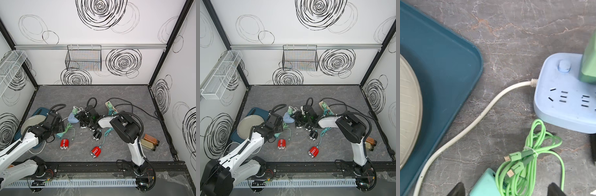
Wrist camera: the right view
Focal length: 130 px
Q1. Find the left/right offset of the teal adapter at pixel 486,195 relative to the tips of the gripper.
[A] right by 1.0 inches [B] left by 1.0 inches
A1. [B]

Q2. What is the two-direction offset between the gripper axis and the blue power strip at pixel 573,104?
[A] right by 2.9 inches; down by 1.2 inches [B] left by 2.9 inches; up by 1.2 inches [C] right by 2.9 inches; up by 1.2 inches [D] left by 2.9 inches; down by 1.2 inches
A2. [C]

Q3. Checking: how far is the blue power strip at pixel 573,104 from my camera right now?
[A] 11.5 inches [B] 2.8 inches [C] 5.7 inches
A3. [C]

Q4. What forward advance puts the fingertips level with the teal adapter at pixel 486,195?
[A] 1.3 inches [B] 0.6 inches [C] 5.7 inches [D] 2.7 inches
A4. [A]

